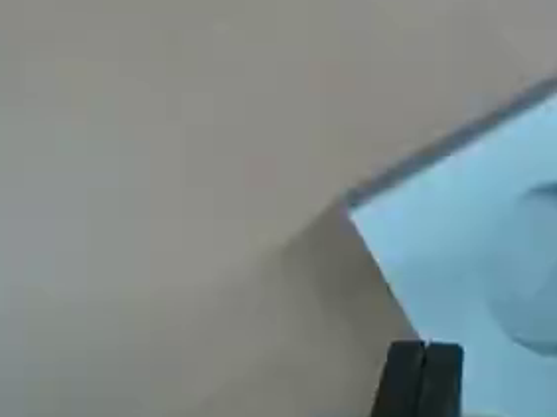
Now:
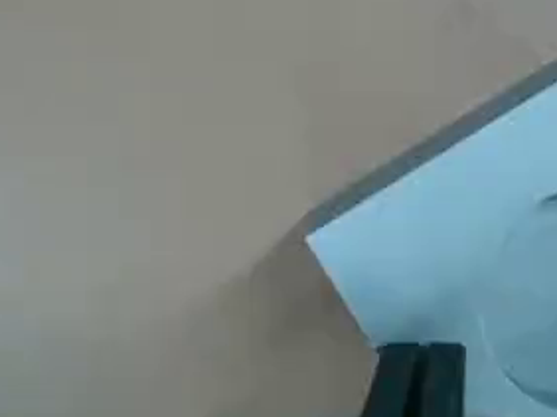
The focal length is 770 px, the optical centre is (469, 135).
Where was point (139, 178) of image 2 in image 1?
[205, 166]
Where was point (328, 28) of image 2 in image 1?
[363, 47]
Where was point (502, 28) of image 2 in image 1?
[505, 51]
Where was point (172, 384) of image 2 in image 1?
[227, 334]
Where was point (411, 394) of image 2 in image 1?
on the gripper
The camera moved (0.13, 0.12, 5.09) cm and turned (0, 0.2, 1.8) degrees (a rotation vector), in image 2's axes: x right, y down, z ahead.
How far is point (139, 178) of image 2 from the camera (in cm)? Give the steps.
Same point in image 1: (205, 166)
Lens distortion: small
Without the rotation = (205, 166) rotated by (0, -0.2, -1.8) degrees = (203, 174)
Parallax in x = 203 - 139 = 64 px
Pixels from centre = 203 - 469 = -266 px
Depth = (focal length × move right - pixels from centre × move ahead) / parallax = (770 × 0.13 - (-266) × 5.09) / 64 = (100.1 - (-1353.94)) / 64 = 1454.04 / 64 = 22.7 cm
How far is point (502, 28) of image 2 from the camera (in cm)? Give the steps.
Same point in image 1: (505, 51)
Lens distortion: small
Without the rotation = (505, 51) rotated by (0, -0.2, -1.8) degrees = (500, 50)
Parallax in y = 50 - 28 = 22 px
Pixels from centre = 50 - 135 = -85 px
Depth = (focal length × move down - pixels from centre × move ahead) / parallax = (770 × 0.12 - (-85) × 5.09) / 22 = (92.4 - (-432.65)) / 22 = 525.05 / 22 = 23.9 cm
